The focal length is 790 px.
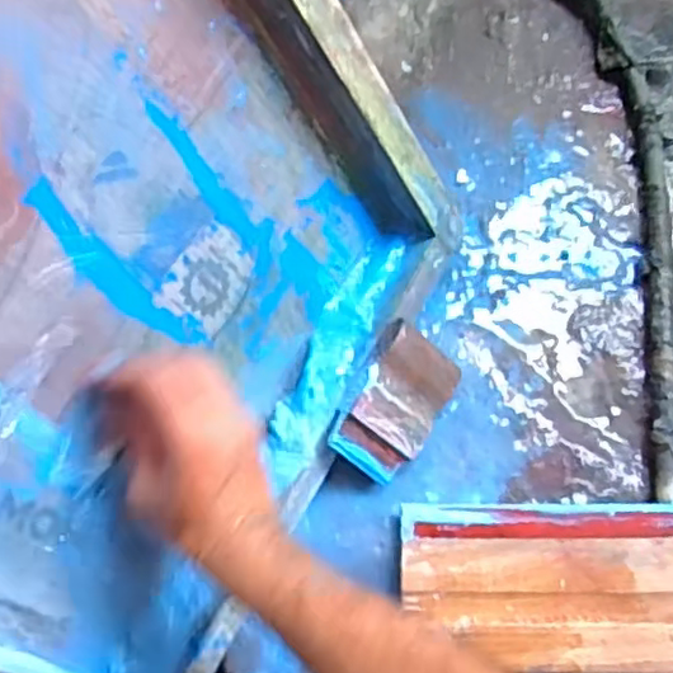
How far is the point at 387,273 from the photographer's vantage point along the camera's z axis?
0.621m

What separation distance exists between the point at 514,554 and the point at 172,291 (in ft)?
0.966

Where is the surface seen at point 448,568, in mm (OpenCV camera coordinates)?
(79, 164, 546)

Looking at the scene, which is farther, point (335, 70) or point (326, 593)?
point (335, 70)

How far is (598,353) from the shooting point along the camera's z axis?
635 mm

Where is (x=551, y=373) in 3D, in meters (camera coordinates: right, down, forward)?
(0.174, 0.031, 0.631)

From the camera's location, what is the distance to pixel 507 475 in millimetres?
594

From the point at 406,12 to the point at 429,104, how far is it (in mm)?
120

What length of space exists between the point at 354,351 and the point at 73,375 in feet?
0.686

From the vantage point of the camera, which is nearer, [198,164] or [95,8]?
[95,8]

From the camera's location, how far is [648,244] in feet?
2.182

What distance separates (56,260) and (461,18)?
0.519 metres

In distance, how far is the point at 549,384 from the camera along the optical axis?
62.5 cm

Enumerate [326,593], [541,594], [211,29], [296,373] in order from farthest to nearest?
[296,373] → [541,594] → [211,29] → [326,593]

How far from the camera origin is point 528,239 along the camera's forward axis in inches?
26.64

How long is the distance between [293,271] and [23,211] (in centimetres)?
20.2

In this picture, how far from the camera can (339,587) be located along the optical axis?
42.1 cm

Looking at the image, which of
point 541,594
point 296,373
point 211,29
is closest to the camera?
point 211,29

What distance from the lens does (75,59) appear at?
1.403 feet

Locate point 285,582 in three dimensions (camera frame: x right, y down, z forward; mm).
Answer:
(-28, 133, 420)

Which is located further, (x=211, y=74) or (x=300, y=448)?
(x=300, y=448)

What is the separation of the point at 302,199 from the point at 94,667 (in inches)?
13.49

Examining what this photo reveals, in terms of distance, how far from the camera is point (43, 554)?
0.470 m
